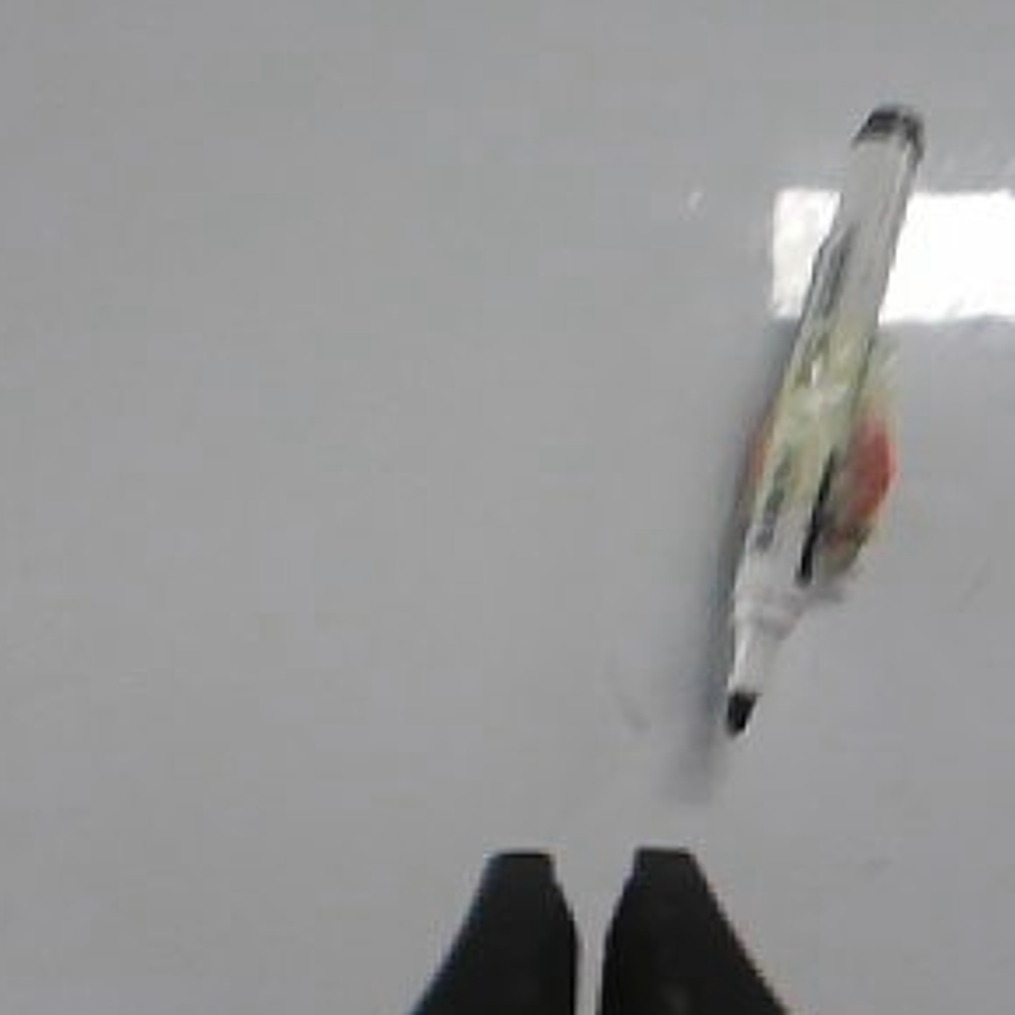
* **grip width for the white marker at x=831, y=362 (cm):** 1.8
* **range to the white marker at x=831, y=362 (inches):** 14.3
